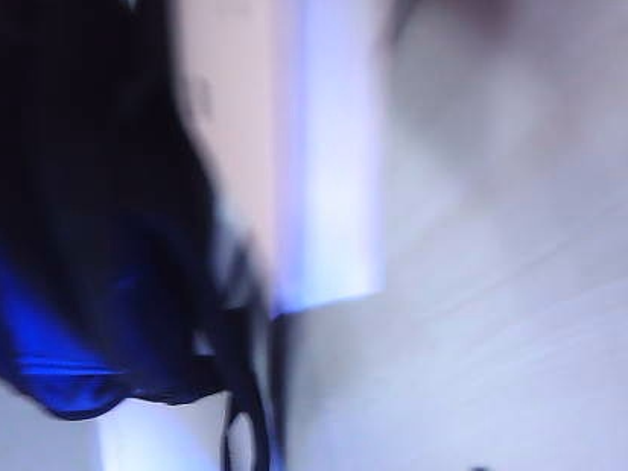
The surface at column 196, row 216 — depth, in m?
0.344 m
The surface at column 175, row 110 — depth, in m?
0.322 m
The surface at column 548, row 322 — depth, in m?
0.199 m
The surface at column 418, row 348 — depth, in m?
0.287 m
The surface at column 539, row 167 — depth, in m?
0.192 m
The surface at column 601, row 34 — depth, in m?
0.163 m
